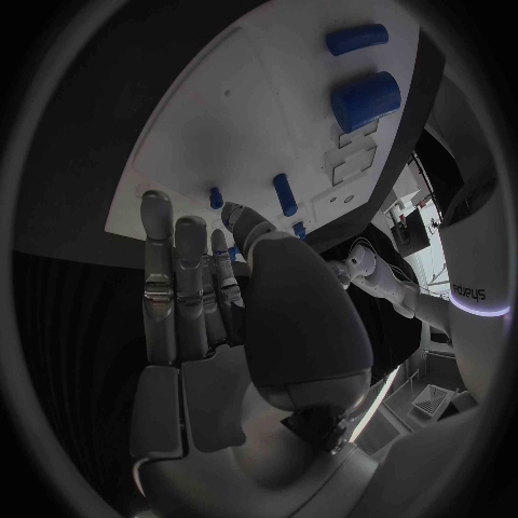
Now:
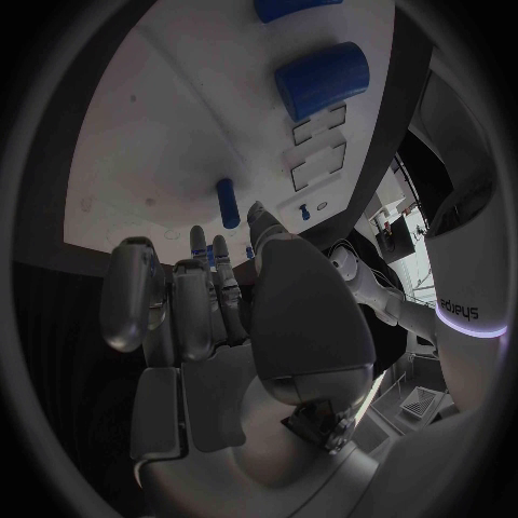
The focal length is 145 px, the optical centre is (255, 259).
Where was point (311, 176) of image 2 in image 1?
[346, 173]
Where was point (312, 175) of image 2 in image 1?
[347, 173]
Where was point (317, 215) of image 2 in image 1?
[343, 207]
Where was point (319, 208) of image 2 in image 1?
[346, 201]
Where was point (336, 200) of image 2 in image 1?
[360, 194]
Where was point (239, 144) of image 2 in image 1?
[294, 144]
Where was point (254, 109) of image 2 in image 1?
[311, 117]
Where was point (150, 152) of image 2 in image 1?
[228, 144]
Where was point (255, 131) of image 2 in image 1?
[308, 134]
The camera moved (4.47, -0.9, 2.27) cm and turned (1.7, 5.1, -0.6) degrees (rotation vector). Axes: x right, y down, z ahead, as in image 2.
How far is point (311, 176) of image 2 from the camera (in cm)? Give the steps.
Match in image 1: (346, 173)
Lens distortion: too large to triangulate
Depth ~ 15.2 cm
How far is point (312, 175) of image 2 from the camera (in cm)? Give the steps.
Match in image 1: (347, 173)
Lens distortion: too large to triangulate
Depth ~ 15.1 cm
